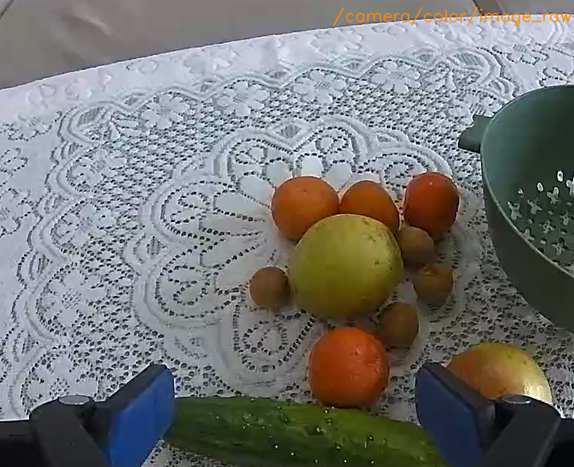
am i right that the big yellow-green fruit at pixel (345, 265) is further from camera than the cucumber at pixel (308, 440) Yep.
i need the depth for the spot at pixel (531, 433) 8.4 cm.
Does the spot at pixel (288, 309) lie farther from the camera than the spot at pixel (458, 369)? Yep.
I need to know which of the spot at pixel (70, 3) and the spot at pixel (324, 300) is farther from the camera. The spot at pixel (70, 3).
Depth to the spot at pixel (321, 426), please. 27.0 cm.
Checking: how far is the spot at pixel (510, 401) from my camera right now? 10.4 cm.
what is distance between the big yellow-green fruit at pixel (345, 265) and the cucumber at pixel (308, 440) 10.1 cm.
